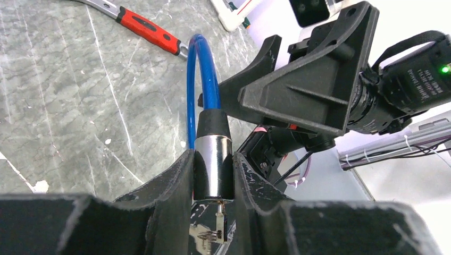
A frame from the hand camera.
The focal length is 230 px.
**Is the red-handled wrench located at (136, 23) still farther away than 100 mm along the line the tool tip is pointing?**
yes

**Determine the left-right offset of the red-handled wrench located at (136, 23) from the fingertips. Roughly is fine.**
For the red-handled wrench located at (136, 23): 13 cm to the left.

